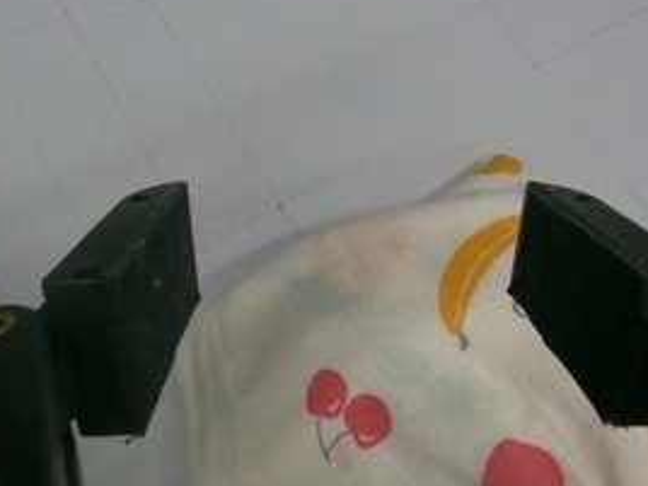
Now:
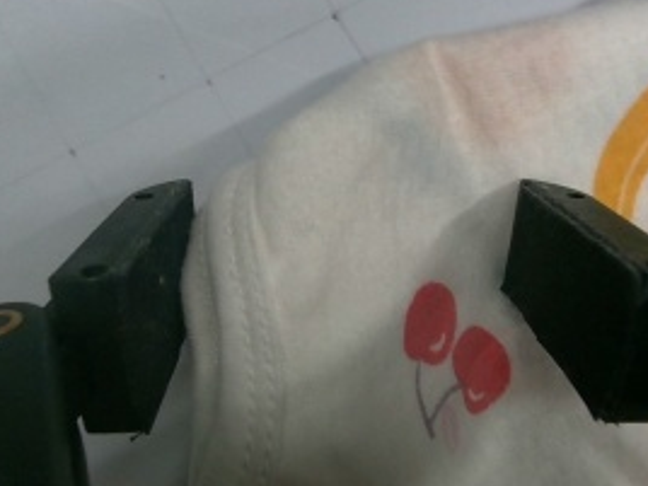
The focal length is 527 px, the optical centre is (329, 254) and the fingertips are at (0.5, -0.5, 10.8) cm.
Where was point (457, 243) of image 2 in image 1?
[346, 344]
